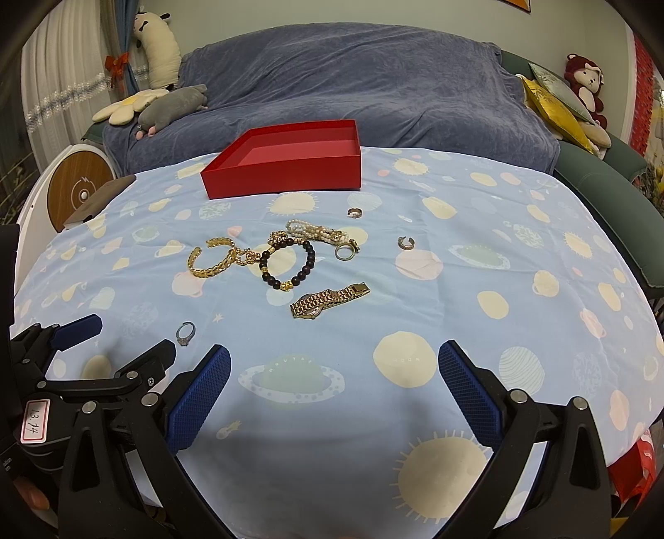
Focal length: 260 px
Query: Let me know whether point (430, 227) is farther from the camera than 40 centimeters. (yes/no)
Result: no
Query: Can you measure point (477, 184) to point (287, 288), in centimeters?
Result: approx. 35.7 centimeters
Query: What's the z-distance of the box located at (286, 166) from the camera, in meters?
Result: approx. 0.325 meters
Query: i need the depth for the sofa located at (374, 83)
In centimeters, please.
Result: approx. 100.0 centimeters
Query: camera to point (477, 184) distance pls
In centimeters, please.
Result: approx. 36.8 centimeters
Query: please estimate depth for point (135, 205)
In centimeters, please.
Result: approx. 38.3 centimeters
